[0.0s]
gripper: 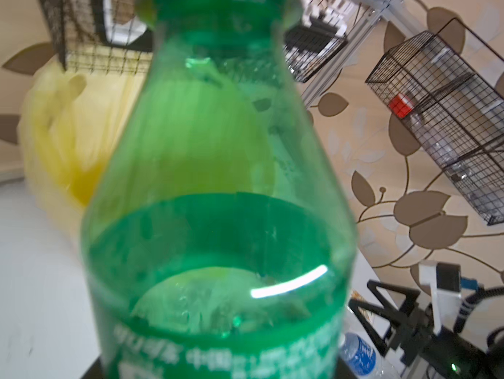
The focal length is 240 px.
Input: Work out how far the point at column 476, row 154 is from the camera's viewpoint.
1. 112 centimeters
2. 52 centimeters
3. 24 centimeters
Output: 2
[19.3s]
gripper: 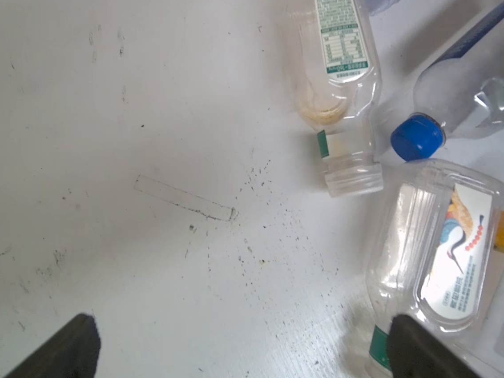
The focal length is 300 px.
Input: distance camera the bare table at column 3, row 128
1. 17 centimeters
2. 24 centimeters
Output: 2
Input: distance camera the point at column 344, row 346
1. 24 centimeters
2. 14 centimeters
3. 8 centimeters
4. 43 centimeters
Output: 1
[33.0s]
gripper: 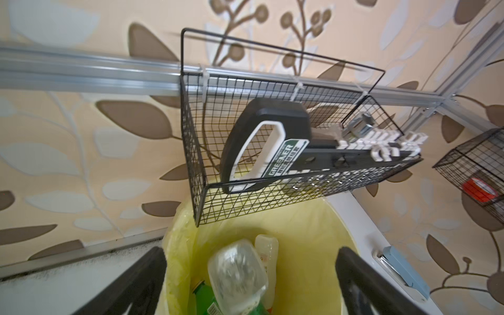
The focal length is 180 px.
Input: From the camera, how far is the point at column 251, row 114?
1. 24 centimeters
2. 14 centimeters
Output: 2
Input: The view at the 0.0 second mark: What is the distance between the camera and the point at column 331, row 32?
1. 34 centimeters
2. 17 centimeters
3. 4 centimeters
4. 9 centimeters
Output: 1
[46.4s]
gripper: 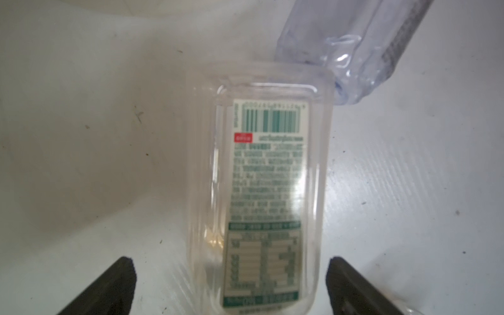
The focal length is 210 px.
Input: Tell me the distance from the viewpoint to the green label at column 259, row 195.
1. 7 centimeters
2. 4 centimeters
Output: 1
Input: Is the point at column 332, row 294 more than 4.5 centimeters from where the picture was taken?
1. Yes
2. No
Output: 1
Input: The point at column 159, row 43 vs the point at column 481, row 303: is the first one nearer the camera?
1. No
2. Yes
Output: 2
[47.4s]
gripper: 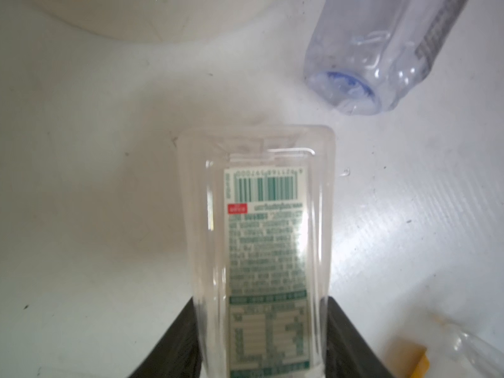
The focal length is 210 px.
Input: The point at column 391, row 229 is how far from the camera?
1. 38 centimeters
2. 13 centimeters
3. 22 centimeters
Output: 2
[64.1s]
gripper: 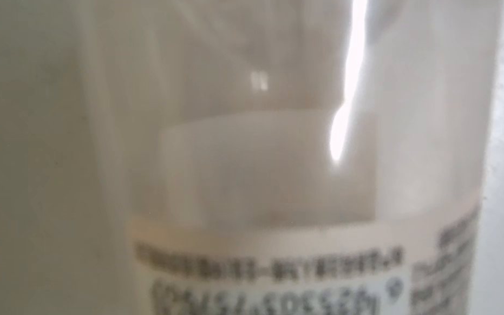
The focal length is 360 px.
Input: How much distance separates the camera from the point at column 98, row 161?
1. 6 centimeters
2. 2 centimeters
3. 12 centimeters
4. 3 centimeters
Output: 3
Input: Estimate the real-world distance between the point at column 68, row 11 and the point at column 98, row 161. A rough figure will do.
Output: 4 centimeters
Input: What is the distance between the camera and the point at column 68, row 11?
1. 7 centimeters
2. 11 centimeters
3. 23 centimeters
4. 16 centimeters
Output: 2
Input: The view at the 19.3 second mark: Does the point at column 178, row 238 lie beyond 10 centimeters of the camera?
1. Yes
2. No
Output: 1
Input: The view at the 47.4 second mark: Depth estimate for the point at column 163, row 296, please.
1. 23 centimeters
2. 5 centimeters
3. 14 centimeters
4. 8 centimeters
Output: 3
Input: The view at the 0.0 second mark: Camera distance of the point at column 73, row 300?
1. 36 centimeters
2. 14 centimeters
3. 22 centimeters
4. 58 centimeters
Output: 1
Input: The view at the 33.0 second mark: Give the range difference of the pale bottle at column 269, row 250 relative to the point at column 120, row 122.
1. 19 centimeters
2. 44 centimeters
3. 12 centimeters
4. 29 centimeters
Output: 3
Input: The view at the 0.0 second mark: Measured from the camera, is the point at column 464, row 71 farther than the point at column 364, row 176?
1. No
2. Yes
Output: 1
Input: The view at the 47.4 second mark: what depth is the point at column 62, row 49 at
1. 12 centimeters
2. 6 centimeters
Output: 1
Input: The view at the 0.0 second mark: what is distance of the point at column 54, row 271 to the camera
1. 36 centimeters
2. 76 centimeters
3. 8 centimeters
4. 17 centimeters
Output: 1
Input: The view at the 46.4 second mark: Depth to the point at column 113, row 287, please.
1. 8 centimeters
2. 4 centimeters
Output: 1
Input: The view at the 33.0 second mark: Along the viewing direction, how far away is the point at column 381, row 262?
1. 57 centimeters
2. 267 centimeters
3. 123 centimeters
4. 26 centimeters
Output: 1
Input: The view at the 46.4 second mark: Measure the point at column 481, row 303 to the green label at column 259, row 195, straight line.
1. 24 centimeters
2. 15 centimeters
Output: 1
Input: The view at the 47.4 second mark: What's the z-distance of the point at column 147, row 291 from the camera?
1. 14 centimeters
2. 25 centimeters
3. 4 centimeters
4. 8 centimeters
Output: 1
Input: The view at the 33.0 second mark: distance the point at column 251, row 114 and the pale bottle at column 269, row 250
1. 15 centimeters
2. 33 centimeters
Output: 2
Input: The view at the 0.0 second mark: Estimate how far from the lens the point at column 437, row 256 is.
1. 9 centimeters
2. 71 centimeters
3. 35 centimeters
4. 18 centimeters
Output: 2
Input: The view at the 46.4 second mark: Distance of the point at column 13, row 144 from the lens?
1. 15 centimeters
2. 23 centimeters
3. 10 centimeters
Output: 3
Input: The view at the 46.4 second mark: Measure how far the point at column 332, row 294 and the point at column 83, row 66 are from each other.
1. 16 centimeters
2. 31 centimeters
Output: 1
